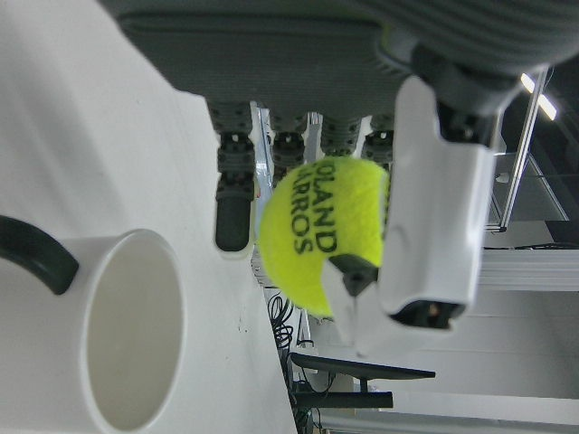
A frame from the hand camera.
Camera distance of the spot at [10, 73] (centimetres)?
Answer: Roughly 23.0 centimeters from the viewpoint.
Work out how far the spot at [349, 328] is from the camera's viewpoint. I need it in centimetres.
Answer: It's about 10.0 centimeters away.
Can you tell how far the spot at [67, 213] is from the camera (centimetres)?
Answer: Its depth is about 27.4 centimeters.
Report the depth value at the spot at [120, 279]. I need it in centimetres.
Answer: 24.2 centimeters, roughly.
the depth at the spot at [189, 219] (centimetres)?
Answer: Roughly 46.0 centimeters.
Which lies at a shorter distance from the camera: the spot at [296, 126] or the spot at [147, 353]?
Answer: That would be the spot at [296, 126].
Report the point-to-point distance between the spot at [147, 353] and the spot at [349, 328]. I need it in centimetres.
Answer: It's about 17.4 centimeters.
